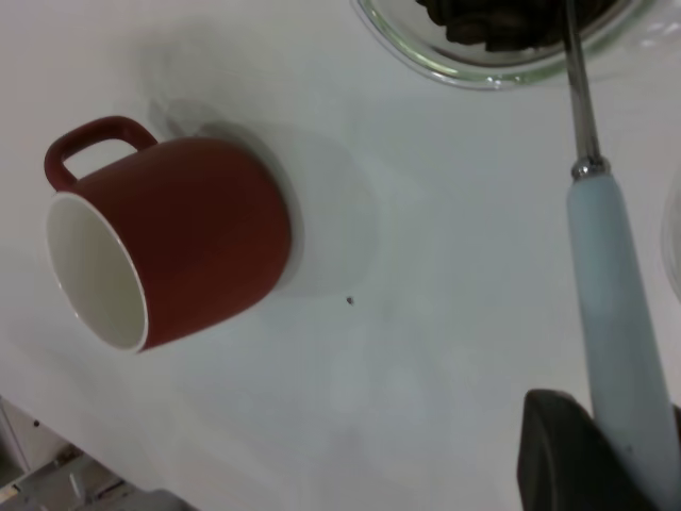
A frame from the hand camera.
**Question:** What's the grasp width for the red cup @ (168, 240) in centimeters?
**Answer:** About 11.2cm

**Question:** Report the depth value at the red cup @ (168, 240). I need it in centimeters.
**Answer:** About 27.0cm

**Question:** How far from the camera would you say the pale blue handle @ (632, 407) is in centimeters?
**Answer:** About 10.0cm

